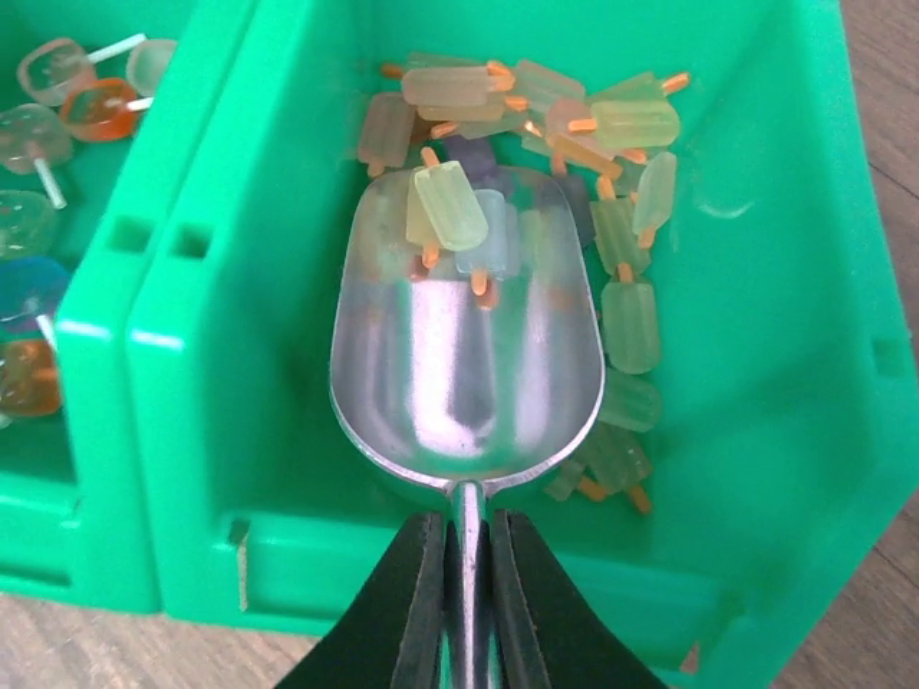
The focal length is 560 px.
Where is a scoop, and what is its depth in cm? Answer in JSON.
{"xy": [464, 398], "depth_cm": 11.8}
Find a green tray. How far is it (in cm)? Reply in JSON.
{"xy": [783, 448], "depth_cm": 10.7}
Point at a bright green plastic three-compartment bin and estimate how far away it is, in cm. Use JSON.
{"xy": [75, 531], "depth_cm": 10.4}
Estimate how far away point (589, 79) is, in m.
0.175
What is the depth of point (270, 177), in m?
0.105
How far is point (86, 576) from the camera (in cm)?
11.0
